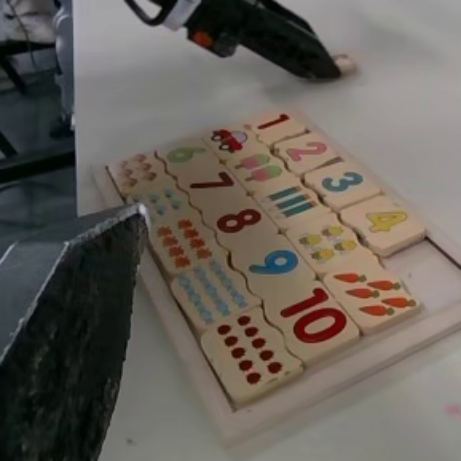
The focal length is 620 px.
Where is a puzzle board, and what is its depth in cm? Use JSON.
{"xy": [294, 276], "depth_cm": 26.3}
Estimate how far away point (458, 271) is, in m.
0.26
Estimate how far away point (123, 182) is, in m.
0.33
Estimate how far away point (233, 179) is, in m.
0.33
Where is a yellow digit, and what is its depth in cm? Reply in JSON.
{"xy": [383, 220], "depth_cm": 28.6}
